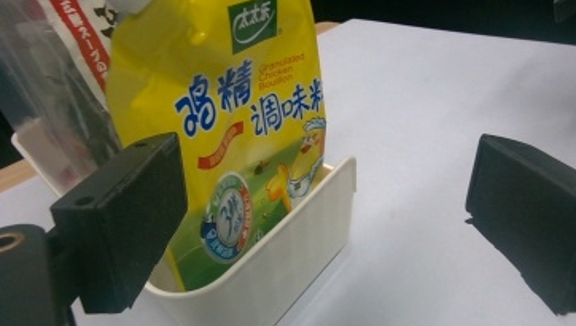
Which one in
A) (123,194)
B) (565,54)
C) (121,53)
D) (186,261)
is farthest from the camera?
(565,54)

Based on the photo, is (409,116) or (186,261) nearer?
(186,261)

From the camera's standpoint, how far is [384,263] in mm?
242

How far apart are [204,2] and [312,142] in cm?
10.3

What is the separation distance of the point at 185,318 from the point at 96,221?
0.350 feet

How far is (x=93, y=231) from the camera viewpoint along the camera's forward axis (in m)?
0.07

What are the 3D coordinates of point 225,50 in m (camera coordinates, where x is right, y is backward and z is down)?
(-0.025, -0.138, -0.045)

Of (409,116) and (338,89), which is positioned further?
(338,89)

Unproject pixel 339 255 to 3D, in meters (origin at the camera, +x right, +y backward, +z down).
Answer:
(0.039, -0.254, 0.069)

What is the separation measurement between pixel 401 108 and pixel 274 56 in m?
0.28

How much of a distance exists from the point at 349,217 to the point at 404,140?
15.4cm

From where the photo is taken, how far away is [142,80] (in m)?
0.12

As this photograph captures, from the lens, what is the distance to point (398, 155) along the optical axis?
0.34m

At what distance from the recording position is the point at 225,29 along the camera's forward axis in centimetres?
13.5

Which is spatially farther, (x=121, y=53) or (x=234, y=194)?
(x=234, y=194)

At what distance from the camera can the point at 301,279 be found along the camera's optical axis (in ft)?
0.69

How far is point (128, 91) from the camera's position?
0.406 feet

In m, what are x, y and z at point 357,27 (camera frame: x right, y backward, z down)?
(0.132, -0.649, -0.255)

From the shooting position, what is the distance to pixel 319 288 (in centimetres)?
23.4

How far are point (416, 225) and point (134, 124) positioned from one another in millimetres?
218

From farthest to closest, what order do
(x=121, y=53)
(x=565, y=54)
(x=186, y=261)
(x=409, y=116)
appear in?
1. (x=565, y=54)
2. (x=409, y=116)
3. (x=186, y=261)
4. (x=121, y=53)

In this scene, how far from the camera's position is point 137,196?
0.08 meters

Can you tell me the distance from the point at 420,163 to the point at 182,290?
250mm
